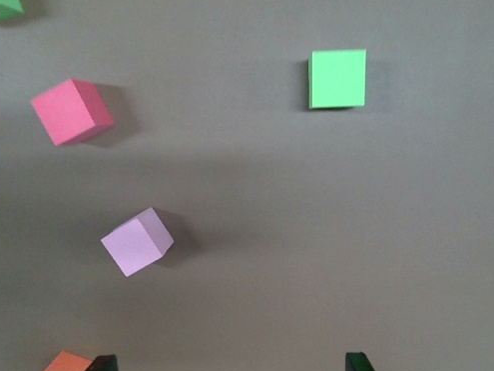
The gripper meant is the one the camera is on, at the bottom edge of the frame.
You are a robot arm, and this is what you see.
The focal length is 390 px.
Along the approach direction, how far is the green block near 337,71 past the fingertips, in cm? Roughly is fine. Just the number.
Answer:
29
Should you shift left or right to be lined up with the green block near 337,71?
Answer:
right
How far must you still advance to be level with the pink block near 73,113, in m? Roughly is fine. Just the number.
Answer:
0.32
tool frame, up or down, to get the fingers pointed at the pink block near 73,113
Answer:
up
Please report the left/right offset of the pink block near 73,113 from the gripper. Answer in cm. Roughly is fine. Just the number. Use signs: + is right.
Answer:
-21
